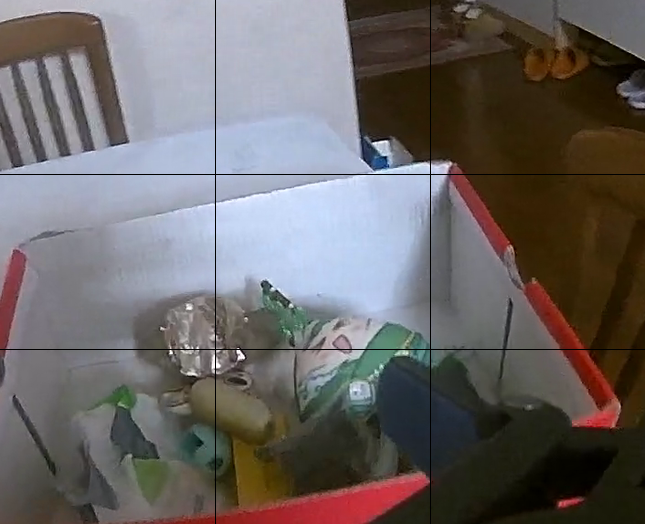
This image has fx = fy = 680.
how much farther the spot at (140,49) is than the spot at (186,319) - 94.3 cm
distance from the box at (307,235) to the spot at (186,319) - 9.3 cm
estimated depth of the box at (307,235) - 42.8 cm
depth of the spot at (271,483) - 33.3 cm
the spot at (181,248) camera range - 41.5 cm
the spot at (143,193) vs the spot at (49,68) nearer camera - the spot at (143,193)
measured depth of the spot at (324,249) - 43.7 cm
